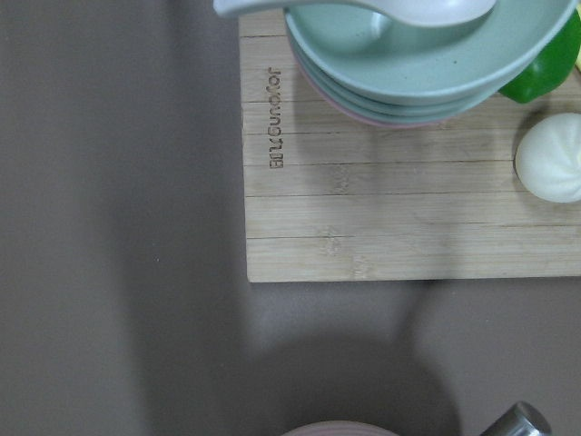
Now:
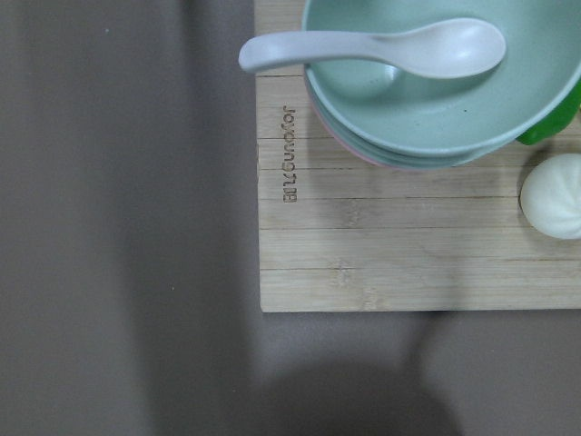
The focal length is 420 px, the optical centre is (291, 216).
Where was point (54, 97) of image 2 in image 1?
[31, 63]
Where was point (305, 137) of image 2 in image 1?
[291, 100]
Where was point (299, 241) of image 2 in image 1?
[286, 208]
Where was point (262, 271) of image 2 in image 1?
[249, 240]
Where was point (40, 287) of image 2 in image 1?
[21, 260]
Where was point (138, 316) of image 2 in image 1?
[122, 289]
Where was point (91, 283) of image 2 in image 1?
[73, 256]
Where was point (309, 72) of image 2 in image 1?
[288, 18]
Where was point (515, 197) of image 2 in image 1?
[509, 161]
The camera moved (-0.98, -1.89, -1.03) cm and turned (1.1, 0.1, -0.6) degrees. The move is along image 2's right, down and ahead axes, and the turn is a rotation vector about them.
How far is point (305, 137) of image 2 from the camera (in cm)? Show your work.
In image 1: (291, 100)
Lens distortion: small
With the camera's turn undone = (291, 100) rotated by (-1.1, -0.1, 0.6) degrees = (291, 109)
Shift in y = 109 - 137 = -28 px
Pixels from centre = 109 - 216 = -107 px
Depth = (focal length × move down - pixels from centre × move ahead) / shift = (420 × (-1.89) - (-107) × (-1.03)) / (-28) = (-793.8 - 110.21) / (-28) = -904.01 / (-28) = 32.3 cm
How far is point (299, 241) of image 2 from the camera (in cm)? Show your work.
In image 1: (286, 208)
Lens distortion: small
With the camera's turn undone = (286, 208) rotated by (-1.1, -0.1, 0.6) degrees = (285, 216)
Shift in y = 216 - 241 = -25 px
Pixels from centre = 216 - 216 = 0 px
Depth = (focal length × move down - pixels from centre × move ahead) / shift = (420 × (-1.89) - 0 × (-1.03)) / (-25) = (-793.8 - 0) / (-25) = -793.8 / (-25) = 31.8 cm
